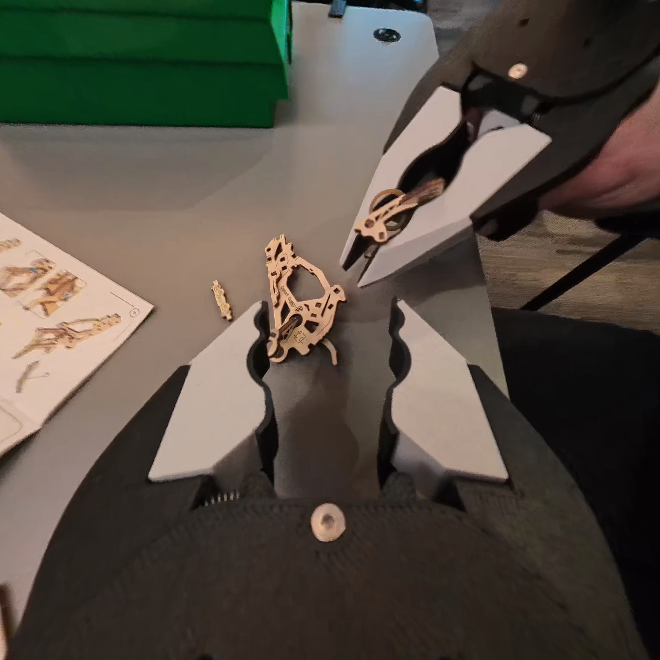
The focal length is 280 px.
Would you say the small wooden strip seen at (222, 300) or the grey table seen at (178, 200) is farther from the camera? -> grey table
How far is the surface at (492, 423) from me, looking through this camera? (in m) Leave out the unit. -> 0.071
Depth difference? the surface at (224, 282) vs. the surface at (297, 617). (in m) Leave out the unit. -> 0.158
Depth of the surface at (530, 437) from the viewer? (in m) Leave out the unit. -> 0.068
what is distance of the surface at (568, 643) to the camera
(in m) Leave out the unit. -> 0.037
